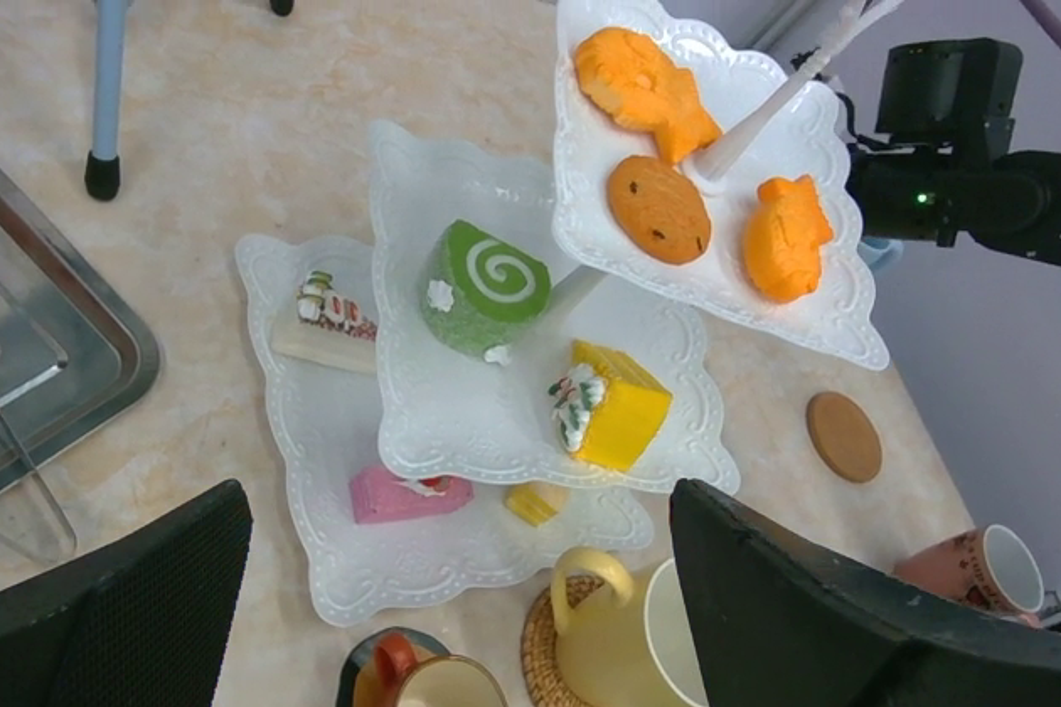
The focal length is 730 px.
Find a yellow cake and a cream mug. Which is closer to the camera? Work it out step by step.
Yellow cake: pixel (613, 399), depth ≈ 32.5 cm
Cream mug: pixel (629, 665), depth ≈ 37.4 cm
Comparison: 32.5 < 37.4
Closer: yellow cake
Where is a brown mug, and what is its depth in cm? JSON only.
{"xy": [975, 568], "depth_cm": 55.8}
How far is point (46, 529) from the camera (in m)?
0.358
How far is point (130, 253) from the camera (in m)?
0.438
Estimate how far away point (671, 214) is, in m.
0.254
